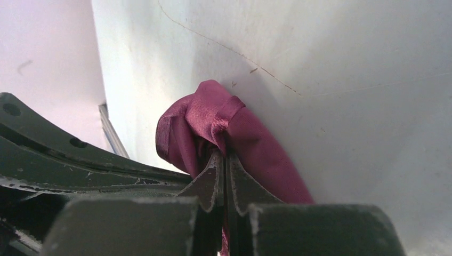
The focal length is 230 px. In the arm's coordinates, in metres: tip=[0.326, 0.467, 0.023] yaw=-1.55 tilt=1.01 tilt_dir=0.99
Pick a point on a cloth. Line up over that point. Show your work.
Cloth: pixel (208, 122)
Spot straight below the gripper: (225, 154)
Error right in the image ~ 0.005 m (measured in the arm's xy plane; from this camera angle, the point appears left of the landing spot)
Error up in the image ~ 0.027 m
Image right, in the arm's axes = (cos(yaw), sin(yaw)) = (cos(-1.55), sin(-1.55)) = (0.021, -1.000)
Image up, in the arm's axes = (-sin(yaw), cos(yaw)) = (1.000, 0.021)
Move = error right * image right + error up * image up = 0.005 * (0.021, -1.000) + 0.027 * (1.000, 0.021) = (0.027, -0.004) m
Goal = tip + move = (0.326, 0.467) + (0.027, -0.004) = (0.353, 0.463) m
Distance to move = sqrt(0.027**2 + (-0.004)**2) = 0.027 m
Already lined up (within 0.02 m)? 0.027 >= 0.02, so no
